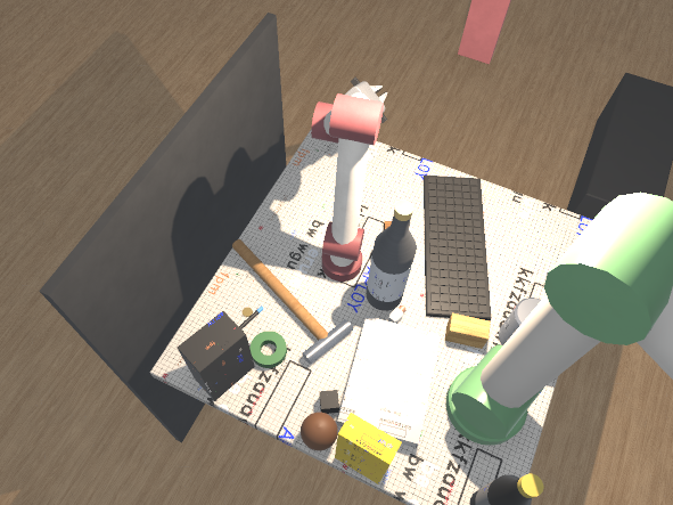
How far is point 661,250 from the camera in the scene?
0.548 metres

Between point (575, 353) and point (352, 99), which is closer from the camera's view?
point (575, 353)

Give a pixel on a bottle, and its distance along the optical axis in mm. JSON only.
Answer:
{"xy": [505, 498], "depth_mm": 810}

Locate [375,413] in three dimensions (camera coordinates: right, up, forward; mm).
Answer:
(70, -291, 1004)

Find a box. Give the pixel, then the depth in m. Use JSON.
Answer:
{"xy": [218, 355], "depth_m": 0.916}

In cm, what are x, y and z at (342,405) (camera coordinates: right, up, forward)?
(1.0, -27.9, 101.0)

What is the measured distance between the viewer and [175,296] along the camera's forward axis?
1.290 meters

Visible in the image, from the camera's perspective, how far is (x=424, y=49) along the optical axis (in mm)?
2711

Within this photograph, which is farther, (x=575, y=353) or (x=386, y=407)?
(x=386, y=407)

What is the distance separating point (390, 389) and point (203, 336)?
0.356 meters

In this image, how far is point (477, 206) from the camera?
4.176 ft

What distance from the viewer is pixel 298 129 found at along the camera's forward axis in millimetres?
2424

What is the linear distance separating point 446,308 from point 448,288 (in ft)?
0.147

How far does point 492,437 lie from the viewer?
3.141 feet

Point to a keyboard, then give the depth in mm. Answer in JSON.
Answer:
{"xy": [454, 249], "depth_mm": 1212}

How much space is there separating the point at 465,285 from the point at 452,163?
127.7cm

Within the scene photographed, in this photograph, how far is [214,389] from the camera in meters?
0.995

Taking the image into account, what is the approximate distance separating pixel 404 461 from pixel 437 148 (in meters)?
1.641

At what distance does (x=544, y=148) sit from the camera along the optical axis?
2.406m

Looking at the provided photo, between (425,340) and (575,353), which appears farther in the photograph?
(425,340)
